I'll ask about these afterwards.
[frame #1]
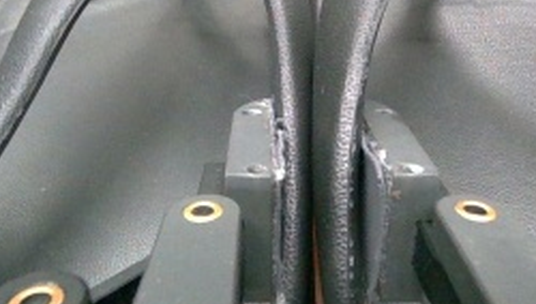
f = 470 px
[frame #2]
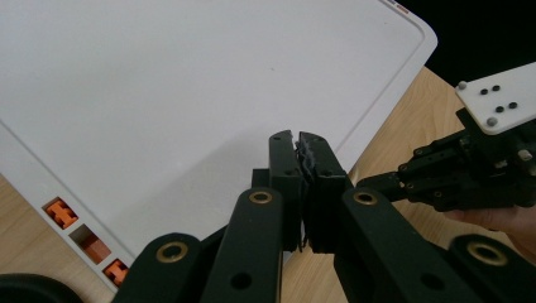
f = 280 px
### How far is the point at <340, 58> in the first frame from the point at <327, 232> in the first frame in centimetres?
3.5

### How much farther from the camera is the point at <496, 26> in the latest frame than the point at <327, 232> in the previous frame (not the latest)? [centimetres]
35.6

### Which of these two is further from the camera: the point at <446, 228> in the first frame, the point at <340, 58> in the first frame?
point at <340, 58> in the first frame

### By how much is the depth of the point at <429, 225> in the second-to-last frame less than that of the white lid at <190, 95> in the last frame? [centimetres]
4.4

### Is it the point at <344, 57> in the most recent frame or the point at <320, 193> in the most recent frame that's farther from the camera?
point at <344, 57> in the most recent frame

